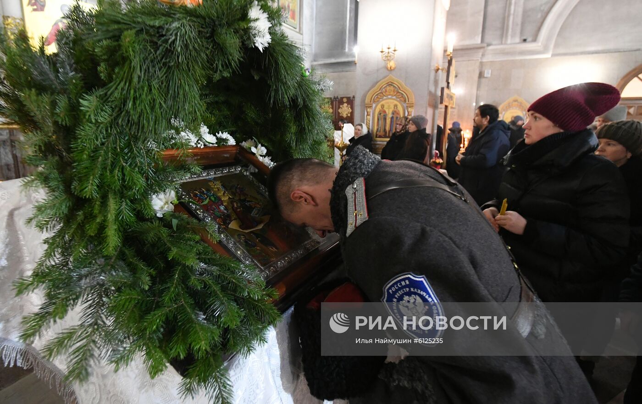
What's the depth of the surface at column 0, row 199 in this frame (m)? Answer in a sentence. In camera coordinates, the surface at column 0, row 199 has a depth of 1.077 meters.
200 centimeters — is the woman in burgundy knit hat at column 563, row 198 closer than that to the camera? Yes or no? Yes
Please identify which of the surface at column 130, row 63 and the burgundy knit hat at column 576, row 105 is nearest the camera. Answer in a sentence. Looking at the surface at column 130, row 63 and the burgundy knit hat at column 576, row 105, the camera sits closer to the surface at column 130, row 63.
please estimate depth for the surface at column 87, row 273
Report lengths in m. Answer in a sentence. The range from the camera to the surface at column 87, row 273 is 0.708 meters.
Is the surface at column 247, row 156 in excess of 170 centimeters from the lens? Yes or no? No
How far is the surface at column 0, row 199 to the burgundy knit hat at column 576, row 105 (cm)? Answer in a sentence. distance from the surface at column 0, row 199 to the burgundy knit hat at column 576, row 105 is roughly 178.8 centimeters
